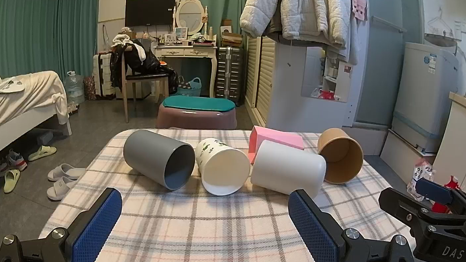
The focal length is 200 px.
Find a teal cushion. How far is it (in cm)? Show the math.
Location: (198, 103)
Edge pixels: (163, 100), (234, 106)
Apparent size = sqrt((234 - 163)^2 + (106 - 100)^2) = 71 px
Physical size: about 31.1 cm
Depth = focal length * physical size / apparent size = 200 * 31.1 / 71 = 87.6 cm
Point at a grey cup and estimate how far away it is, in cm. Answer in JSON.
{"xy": [159, 159], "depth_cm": 26.7}
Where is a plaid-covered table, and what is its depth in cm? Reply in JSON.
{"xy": [198, 240], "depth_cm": 21.0}
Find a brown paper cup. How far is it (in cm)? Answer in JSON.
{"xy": [341, 154], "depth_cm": 33.8}
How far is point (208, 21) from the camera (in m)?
2.403
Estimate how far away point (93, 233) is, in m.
0.073
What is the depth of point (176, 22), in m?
2.413
